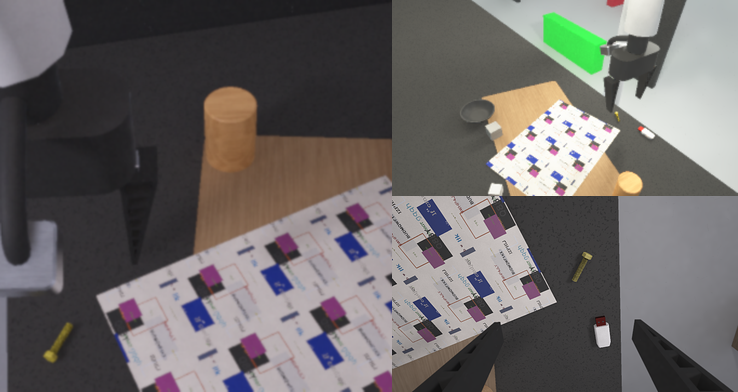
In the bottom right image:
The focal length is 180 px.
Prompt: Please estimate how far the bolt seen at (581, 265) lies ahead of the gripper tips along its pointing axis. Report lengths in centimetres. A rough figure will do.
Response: 8 centimetres

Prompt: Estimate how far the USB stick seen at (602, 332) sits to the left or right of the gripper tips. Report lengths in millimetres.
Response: 46 millimetres to the right

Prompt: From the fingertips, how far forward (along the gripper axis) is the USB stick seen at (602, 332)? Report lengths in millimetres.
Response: 79 millimetres

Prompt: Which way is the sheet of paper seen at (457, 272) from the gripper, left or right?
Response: left

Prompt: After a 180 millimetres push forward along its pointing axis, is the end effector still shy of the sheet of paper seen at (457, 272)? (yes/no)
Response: no

